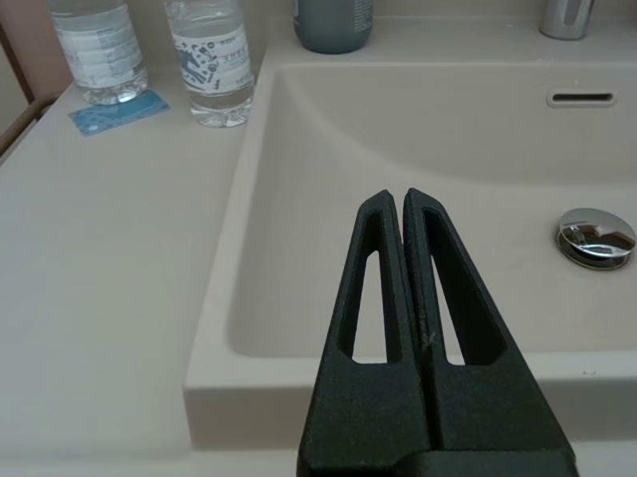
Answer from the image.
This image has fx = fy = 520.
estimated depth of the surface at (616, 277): 41.6 centimeters
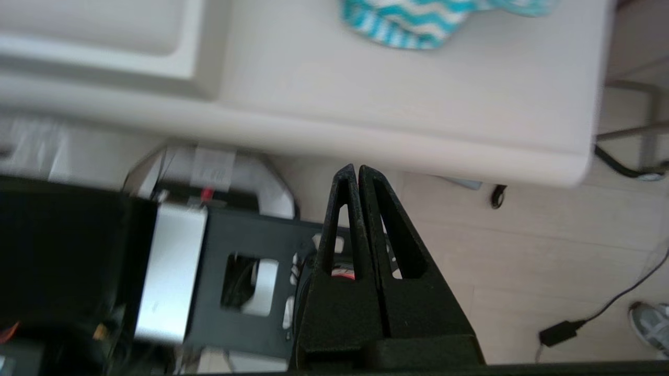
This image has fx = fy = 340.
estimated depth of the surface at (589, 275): 114.7 centimeters
